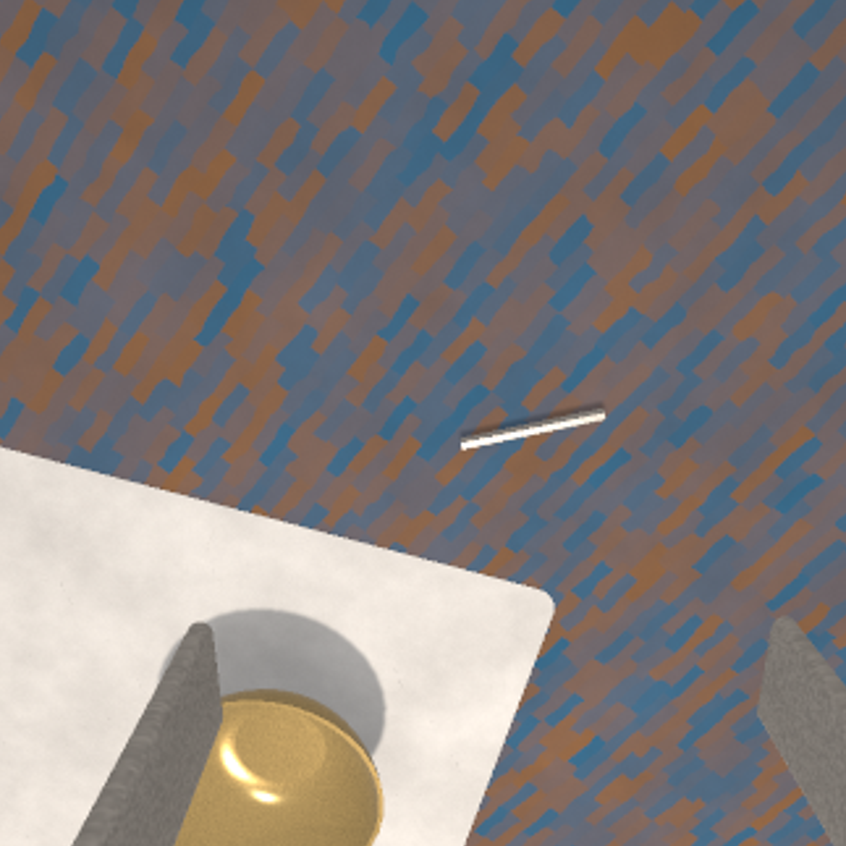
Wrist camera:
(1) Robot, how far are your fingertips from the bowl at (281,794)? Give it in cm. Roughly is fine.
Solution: 42 centimetres.
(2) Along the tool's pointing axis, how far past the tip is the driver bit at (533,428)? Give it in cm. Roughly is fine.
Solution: 25 centimetres.
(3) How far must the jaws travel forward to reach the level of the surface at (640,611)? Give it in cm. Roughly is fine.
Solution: 25 centimetres.
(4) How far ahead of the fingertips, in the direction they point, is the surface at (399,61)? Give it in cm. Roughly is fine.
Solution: 26 centimetres.
